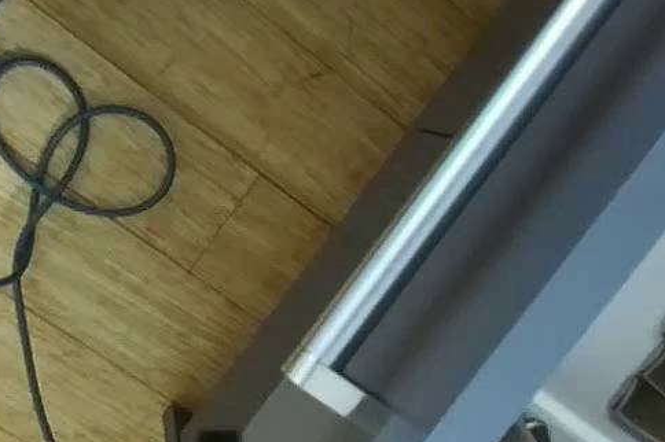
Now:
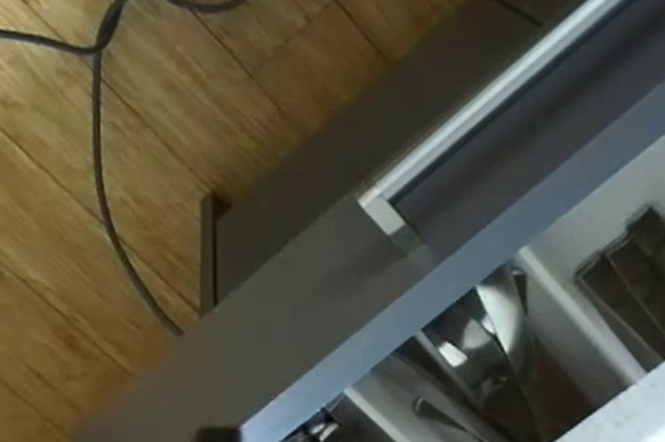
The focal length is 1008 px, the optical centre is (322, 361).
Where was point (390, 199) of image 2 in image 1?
[334, 365]
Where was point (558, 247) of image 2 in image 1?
[579, 381]
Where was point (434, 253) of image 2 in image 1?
[415, 424]
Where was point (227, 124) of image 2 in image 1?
[175, 328]
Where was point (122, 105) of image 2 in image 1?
[57, 331]
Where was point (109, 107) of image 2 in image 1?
[41, 337]
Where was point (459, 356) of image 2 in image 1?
out of view
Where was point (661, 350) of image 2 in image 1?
out of view
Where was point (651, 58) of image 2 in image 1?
[647, 94]
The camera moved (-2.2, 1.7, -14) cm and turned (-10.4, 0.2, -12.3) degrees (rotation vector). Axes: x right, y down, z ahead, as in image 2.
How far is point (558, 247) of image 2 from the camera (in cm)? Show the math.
Same point in image 1: (579, 381)
Lens distortion: small
Corrected for the turn = (579, 381) rotated by (10.4, -0.2, 12.3) degrees = (587, 253)
Disparity in x = 587 − 558 = 29 px
Pixels from centre = 587 − 322 = 265 px
Depth = (focal length × move right − pixels from centre × move ahead) / disparity = (1008 × (-2.2) − 265 × (-14)) / 29 = (-2217.6 − (-3710)) / 29 = 1492.4 / 29 = 51.5 cm
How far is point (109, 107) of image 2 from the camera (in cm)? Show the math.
Same point in image 1: (41, 337)
Lens distortion: small
Corrected for the turn = (41, 337) rotated by (10.4, -0.2, 12.3) degrees = (62, 90)
Disparity in x = 62 − 109 = -47 px
Pixels from centre = 62 − 322 = -260 px
Depth = (focal length × move right − pixels from centre × move ahead) / disparity = (1008 × (-2.2) − (-260) × (-14)) / (-47) = (-2217.6 − 3640) / (-47) = -5857.6 / (-47) = 124.6 cm
